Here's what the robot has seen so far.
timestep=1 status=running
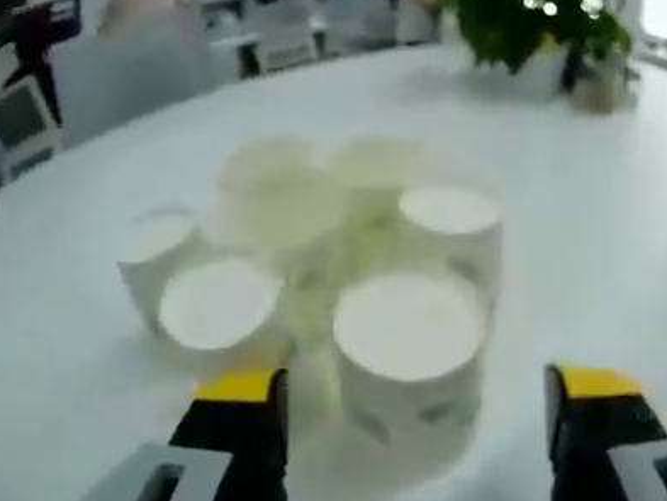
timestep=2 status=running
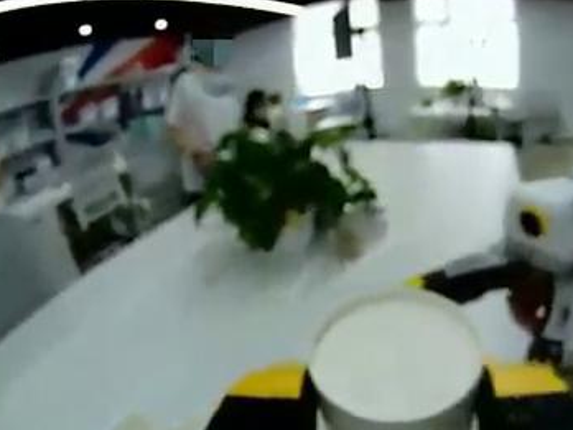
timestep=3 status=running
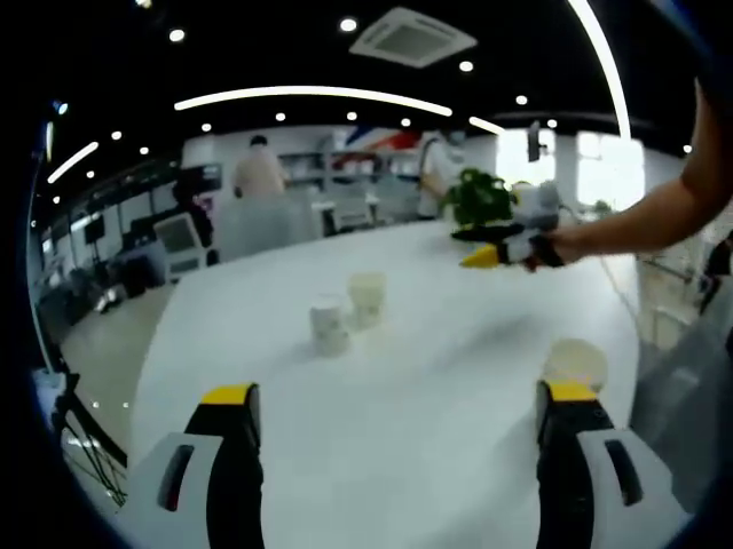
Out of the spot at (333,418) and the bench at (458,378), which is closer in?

The spot at (333,418)

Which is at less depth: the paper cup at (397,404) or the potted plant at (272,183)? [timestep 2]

The paper cup

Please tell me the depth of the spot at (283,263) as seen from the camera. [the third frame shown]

31.4 inches

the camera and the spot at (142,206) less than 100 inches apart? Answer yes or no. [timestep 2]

Yes

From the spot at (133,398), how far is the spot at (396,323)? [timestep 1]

7.3 inches

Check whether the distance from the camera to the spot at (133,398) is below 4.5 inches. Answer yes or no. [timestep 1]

No

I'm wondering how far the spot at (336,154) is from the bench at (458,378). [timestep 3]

217.1 inches

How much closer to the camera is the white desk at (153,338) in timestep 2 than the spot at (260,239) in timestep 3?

12.1 inches

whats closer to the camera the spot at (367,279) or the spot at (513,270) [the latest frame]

The spot at (367,279)

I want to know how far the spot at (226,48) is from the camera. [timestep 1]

88.7 inches

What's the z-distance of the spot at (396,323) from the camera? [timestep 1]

4.6 inches

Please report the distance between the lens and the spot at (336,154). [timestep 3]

188.6 inches

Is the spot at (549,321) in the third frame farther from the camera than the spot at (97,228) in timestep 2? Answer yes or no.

No

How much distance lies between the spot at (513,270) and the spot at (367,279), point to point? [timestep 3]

18.8 inches

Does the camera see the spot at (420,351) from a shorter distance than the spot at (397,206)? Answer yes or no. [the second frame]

Yes

